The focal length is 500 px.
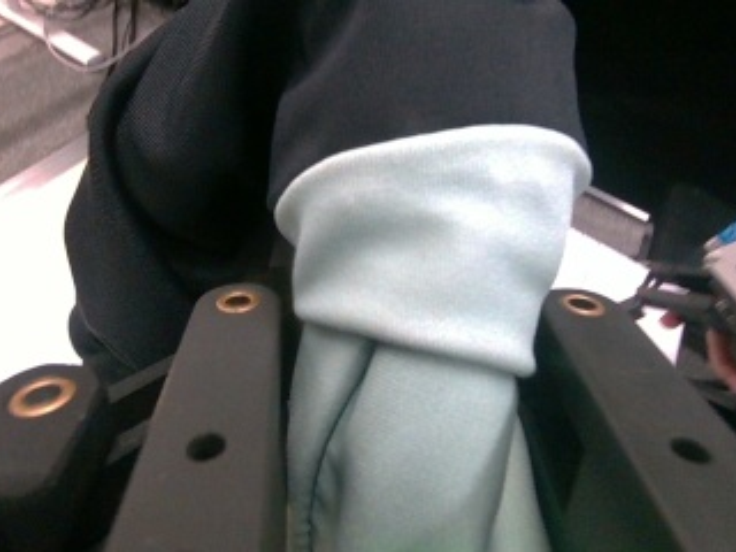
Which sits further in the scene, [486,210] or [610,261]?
[610,261]

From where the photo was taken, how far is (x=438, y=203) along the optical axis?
0.067m

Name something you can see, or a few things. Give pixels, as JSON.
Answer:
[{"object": "cloth", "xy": [415, 346]}]

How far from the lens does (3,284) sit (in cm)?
40.1

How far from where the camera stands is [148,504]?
4.7cm

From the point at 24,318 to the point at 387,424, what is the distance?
1.395 feet

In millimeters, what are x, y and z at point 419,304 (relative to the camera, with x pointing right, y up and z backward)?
(7, -4, -68)

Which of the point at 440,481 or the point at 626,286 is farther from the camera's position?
the point at 626,286

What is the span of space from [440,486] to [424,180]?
0.041 metres

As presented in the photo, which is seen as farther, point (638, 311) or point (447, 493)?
point (638, 311)

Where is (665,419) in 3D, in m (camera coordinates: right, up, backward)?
(0.035, -0.017, -0.060)

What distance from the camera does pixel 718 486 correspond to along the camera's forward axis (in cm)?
5.1

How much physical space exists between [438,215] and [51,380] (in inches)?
2.17

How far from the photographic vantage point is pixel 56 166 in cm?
49.0

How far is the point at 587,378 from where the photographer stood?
0.217 feet

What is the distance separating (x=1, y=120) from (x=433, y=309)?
1.796m

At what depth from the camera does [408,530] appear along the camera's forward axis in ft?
0.218

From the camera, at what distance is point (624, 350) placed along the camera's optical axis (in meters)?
0.072
